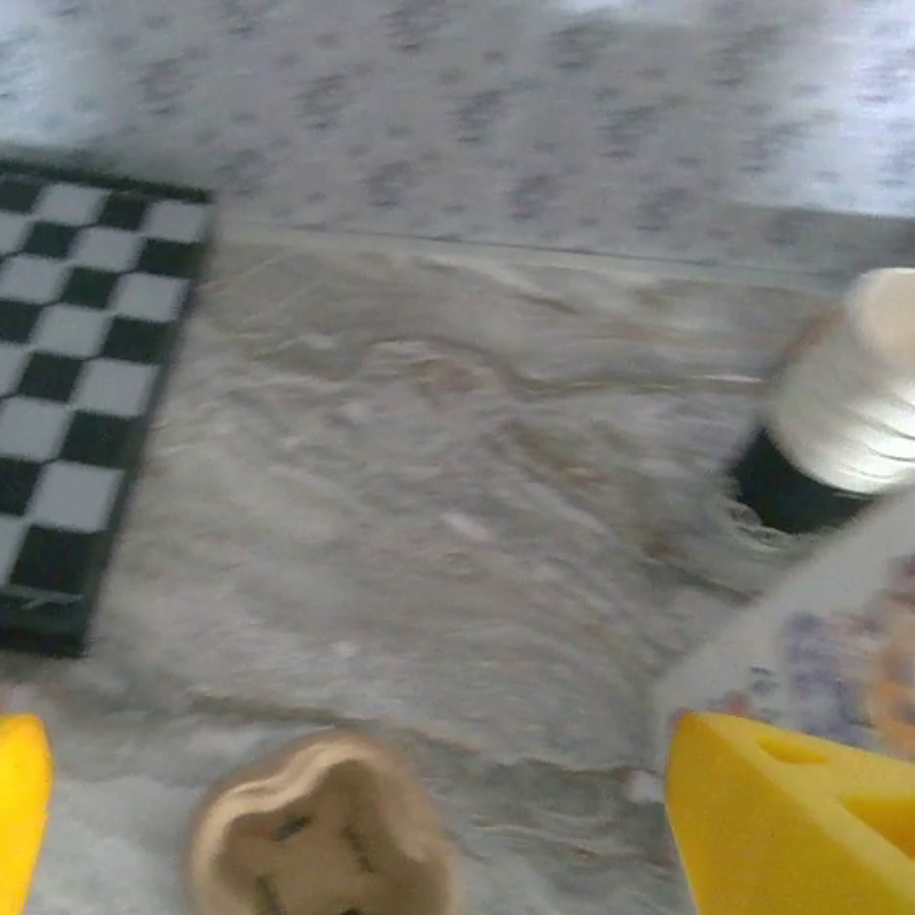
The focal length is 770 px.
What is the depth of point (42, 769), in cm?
9.1
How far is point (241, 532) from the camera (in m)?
0.473
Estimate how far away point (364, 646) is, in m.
0.441
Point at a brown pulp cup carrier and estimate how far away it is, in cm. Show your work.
Position in the image: (321, 851)
Endpoints: (190, 834), (446, 834)
Apparent size = 446 - 190 = 256 px
Real size ≈ 11.0 cm
Depth = focal length · real size / apparent size = 770 · 11.0 / 256 = 33.1 cm
